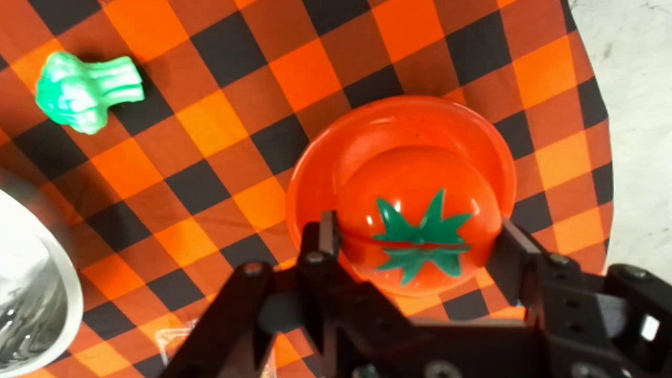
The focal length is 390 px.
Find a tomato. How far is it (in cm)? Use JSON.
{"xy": [418, 214], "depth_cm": 13.6}
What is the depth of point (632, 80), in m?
0.969
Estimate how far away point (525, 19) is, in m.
0.266
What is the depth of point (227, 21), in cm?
26.2
